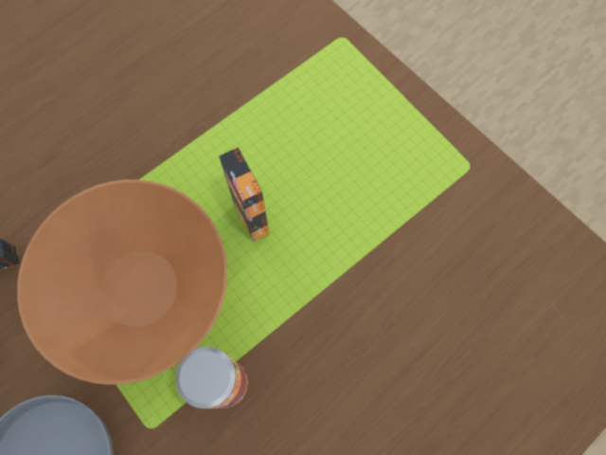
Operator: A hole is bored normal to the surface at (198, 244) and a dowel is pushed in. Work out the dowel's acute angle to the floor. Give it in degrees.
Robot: 46
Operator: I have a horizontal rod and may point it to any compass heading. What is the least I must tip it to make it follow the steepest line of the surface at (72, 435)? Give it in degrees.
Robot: 0
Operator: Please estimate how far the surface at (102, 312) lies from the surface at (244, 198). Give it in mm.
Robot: 235
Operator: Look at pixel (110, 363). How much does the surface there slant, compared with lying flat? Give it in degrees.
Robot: 46
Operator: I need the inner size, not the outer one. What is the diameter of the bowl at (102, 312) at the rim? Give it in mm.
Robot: 214
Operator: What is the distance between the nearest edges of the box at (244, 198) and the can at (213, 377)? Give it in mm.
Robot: 139
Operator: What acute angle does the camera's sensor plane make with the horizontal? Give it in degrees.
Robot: 18
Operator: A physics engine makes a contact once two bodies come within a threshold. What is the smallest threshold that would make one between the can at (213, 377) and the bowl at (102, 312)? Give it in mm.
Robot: 11
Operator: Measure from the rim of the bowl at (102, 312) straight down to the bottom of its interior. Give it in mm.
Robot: 62
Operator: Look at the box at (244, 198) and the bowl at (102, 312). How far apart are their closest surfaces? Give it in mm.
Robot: 32
